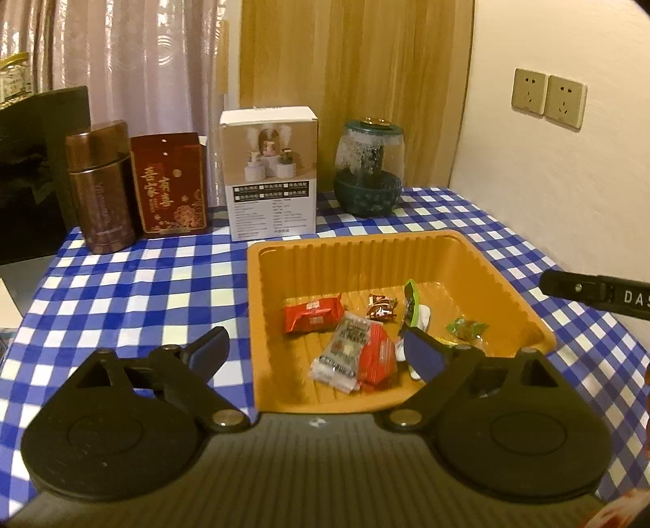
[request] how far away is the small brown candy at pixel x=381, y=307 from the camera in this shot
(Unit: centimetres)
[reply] Maybe 32.4 centimetres.
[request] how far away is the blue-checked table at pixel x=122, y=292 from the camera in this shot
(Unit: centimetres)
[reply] Maybe 33.0 centimetres.
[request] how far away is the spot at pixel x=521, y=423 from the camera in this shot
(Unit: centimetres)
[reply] Maybe 4.8 centimetres.
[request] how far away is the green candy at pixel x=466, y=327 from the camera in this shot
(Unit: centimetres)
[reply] Maybe 29.7 centimetres.
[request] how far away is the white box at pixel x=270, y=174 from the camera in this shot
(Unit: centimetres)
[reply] Maybe 40.5 centimetres.
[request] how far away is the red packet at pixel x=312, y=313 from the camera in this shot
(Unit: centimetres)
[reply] Maybe 29.5 centimetres.
